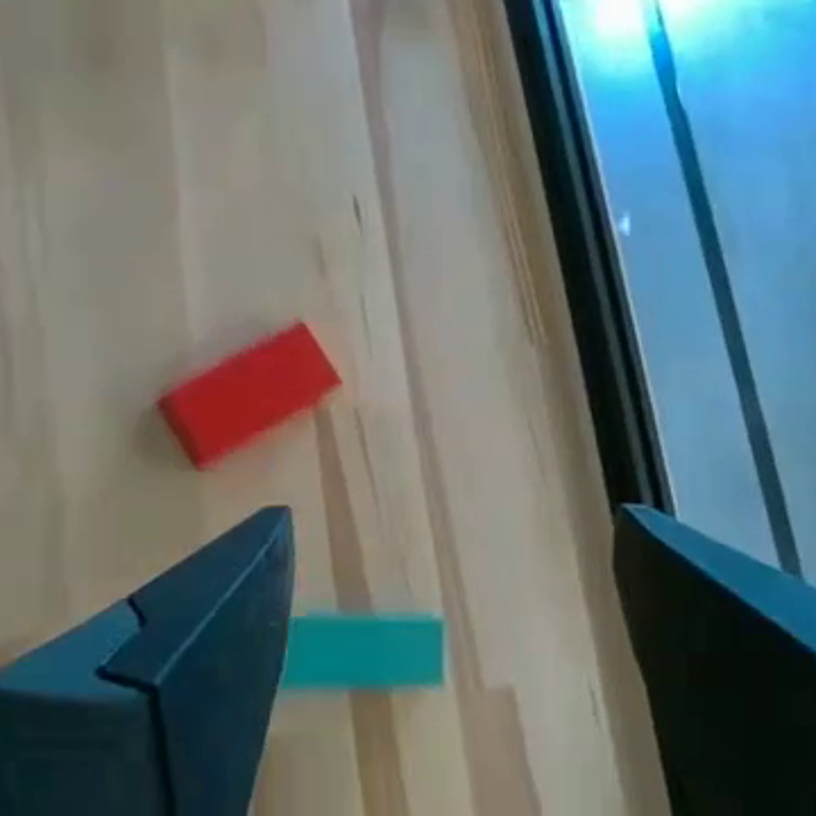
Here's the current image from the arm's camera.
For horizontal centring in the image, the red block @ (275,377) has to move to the right.
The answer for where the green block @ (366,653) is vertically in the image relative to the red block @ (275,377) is down.
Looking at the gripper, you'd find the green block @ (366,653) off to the left in this shot.
